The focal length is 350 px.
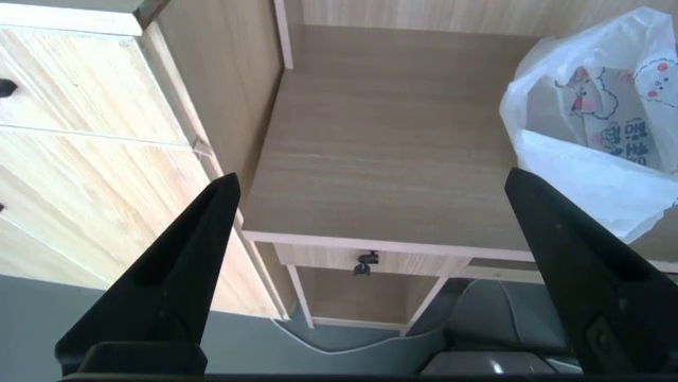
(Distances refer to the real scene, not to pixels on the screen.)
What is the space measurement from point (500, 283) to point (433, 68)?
804 mm

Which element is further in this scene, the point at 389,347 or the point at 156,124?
the point at 389,347

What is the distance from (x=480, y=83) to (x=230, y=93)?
0.433 meters

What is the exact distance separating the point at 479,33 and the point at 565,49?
258mm

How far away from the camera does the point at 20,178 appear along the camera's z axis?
50.4cm

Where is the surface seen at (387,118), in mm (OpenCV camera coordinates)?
(74, -128, 566)

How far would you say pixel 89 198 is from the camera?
1.719 ft

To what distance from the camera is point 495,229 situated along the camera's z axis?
0.457m

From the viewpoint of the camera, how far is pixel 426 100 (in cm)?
59.3

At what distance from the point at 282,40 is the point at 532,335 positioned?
1.071 metres

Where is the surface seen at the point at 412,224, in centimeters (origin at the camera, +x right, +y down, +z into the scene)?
(9.3, 3.5, 45.9)

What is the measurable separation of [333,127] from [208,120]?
212 mm

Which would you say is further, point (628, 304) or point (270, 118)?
point (270, 118)

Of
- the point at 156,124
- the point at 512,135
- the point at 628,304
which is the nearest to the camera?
the point at 628,304

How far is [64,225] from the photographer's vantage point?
63.6 centimetres

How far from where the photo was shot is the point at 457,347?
3.419 feet

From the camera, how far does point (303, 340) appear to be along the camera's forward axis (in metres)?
1.052

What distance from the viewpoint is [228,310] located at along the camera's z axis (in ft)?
3.382

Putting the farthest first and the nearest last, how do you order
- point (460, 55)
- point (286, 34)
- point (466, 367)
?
point (466, 367) > point (460, 55) > point (286, 34)

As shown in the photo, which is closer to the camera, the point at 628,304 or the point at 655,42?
the point at 628,304

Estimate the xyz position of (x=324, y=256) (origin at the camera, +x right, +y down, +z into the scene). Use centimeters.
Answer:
(-2.5, 8.8, 53.0)

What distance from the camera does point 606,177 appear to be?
1.295ft

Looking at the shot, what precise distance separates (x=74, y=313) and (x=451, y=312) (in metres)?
1.222
